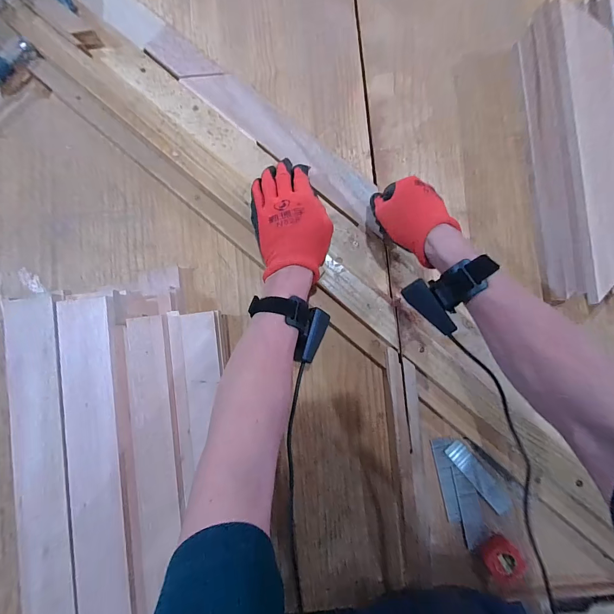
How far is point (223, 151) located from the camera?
1.503 feet

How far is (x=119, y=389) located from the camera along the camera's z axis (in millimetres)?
378

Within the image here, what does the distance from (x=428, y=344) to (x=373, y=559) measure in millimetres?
311

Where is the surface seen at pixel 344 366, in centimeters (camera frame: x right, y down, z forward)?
(5.6, 8.8, 45.9)

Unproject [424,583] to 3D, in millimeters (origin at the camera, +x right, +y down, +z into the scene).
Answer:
(157, 369, 416)

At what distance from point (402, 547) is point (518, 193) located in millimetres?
538

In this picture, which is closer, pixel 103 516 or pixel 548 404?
pixel 548 404

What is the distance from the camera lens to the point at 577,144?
1.268ft

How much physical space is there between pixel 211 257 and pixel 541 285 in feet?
1.615

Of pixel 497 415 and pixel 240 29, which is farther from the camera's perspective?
pixel 240 29

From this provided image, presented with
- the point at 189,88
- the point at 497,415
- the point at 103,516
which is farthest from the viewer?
the point at 189,88

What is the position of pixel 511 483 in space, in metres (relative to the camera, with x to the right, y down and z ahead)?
(0.287, 0.248, 0.438)

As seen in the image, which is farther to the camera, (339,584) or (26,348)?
(339,584)

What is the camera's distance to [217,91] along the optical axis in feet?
1.560

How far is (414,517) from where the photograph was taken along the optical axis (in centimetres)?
40.3

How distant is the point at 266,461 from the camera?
0.281 m

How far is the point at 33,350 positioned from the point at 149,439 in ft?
0.570

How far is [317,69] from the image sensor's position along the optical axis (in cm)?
49.4

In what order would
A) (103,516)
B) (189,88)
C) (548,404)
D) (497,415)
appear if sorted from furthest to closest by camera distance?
1. (189,88)
2. (497,415)
3. (103,516)
4. (548,404)

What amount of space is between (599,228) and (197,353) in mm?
514

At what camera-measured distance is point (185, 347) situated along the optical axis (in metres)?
0.398

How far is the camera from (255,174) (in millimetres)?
450

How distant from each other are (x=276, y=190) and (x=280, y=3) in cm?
35.1
